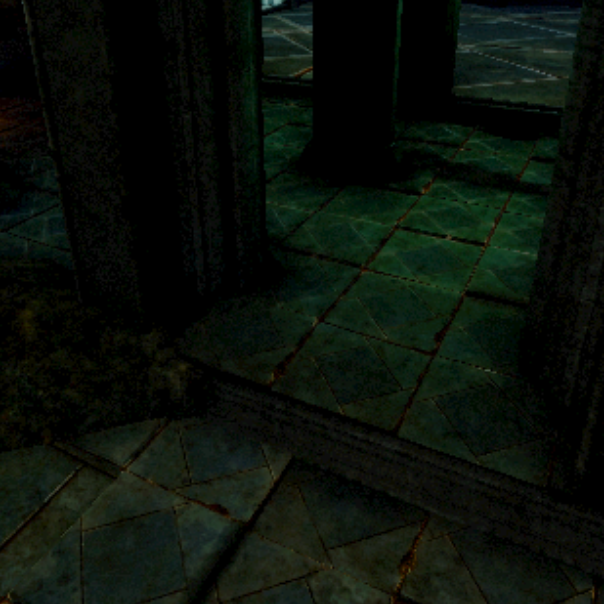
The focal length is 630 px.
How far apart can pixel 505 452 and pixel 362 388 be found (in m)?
0.88

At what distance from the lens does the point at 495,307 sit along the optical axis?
4.62m

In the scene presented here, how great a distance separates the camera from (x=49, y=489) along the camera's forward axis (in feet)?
11.6

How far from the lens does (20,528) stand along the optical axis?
3.33m

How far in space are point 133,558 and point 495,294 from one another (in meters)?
3.01

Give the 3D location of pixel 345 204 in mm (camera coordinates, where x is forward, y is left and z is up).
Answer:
(6093, -425, 1010)

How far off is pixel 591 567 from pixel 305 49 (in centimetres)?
1068

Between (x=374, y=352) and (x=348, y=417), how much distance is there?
633 mm

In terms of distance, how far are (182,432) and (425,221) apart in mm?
3016

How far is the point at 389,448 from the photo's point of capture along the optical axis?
11.7 feet

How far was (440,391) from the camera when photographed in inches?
153

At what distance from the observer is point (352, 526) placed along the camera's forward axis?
339cm

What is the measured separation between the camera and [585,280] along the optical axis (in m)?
3.31

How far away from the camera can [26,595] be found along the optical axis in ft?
9.90

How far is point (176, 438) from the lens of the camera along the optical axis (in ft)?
12.5

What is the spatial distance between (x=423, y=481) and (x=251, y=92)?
2.57m

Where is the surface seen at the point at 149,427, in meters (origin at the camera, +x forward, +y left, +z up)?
(3.87, 0.91, -0.71)

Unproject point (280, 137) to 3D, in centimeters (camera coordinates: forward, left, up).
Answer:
(785, 28, 217)
